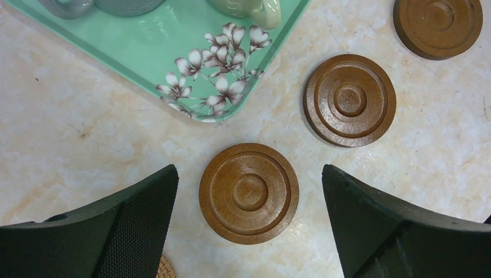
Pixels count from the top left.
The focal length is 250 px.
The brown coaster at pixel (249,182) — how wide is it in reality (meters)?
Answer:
0.108
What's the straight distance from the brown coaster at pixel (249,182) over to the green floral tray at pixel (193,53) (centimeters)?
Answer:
15.9
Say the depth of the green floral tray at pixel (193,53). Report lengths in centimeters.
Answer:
28.4
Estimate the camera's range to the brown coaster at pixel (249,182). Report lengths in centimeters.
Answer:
27.7
